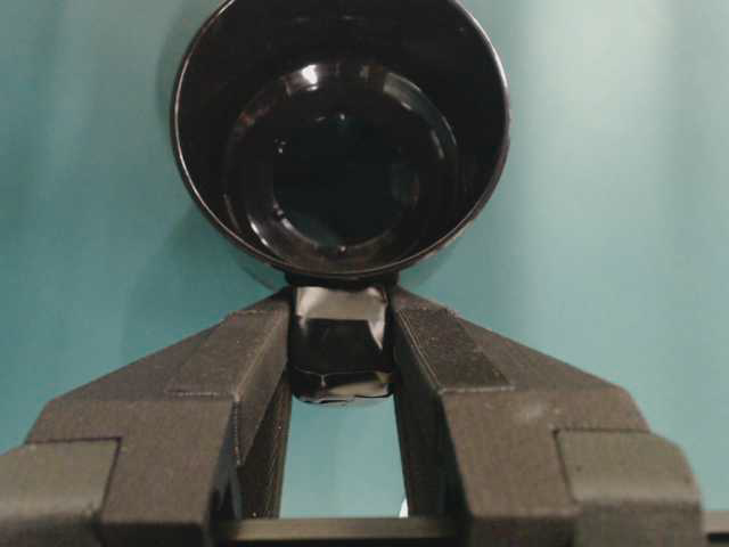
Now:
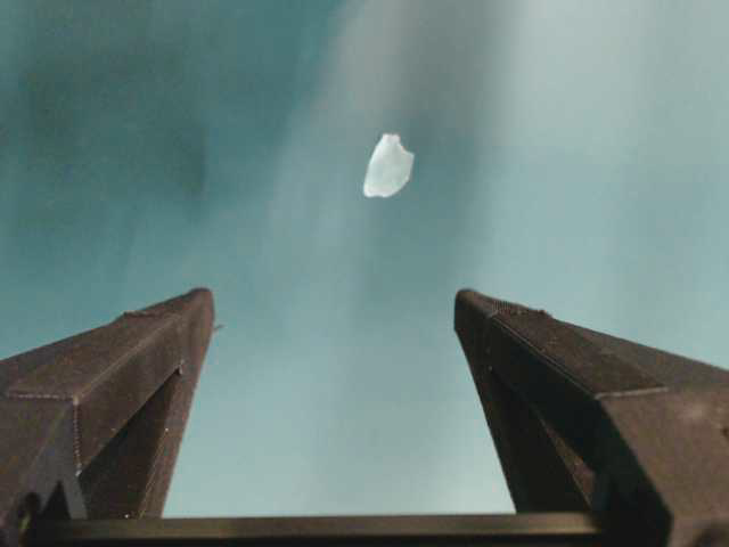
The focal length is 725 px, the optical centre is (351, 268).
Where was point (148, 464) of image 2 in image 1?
on the gripper
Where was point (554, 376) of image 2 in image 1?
on the gripper
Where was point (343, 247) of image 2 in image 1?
out of view
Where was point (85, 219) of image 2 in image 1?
out of view
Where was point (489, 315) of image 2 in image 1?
on the gripper
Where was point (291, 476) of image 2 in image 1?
out of view
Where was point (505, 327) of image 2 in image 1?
on the gripper
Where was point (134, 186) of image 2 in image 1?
out of view
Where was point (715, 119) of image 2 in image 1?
out of view
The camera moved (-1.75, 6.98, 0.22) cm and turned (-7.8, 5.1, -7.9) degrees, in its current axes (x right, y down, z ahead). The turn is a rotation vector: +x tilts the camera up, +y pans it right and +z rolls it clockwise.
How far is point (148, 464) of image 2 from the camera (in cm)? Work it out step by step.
Match in image 1: it moves with the camera, so can't triangulate
Estimated depth ≈ 12.8 cm
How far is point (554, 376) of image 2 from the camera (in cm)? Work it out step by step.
Match in image 1: it moves with the camera, so can't triangulate
Estimated depth ≈ 11.2 cm
